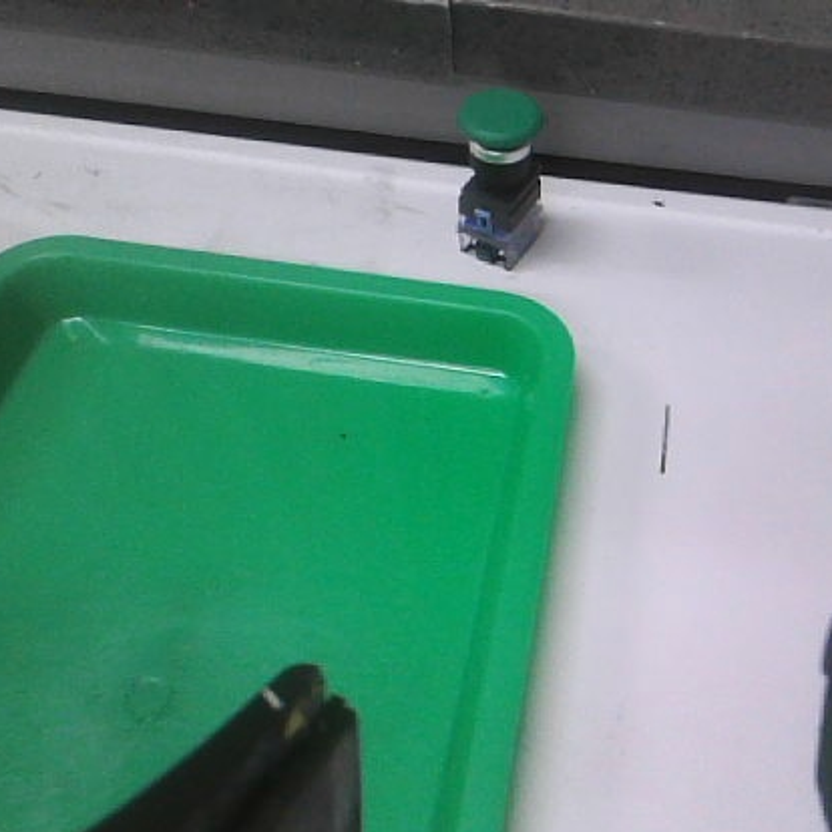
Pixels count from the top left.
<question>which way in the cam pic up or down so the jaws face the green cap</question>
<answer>up</answer>
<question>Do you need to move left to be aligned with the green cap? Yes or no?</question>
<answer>Yes</answer>
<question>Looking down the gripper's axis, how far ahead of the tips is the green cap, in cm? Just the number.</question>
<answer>36.7</answer>
